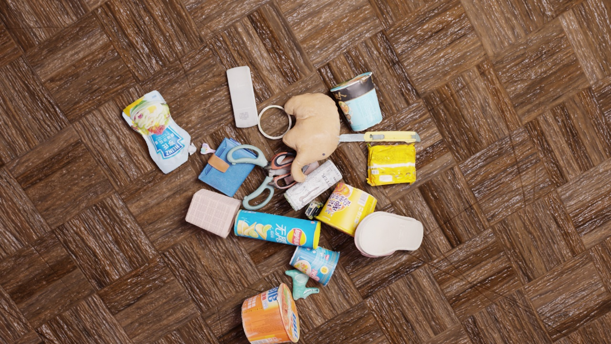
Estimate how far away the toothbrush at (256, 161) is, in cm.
112.4
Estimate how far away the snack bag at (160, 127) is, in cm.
110.0
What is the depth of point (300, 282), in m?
1.163
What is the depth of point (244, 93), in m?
1.088
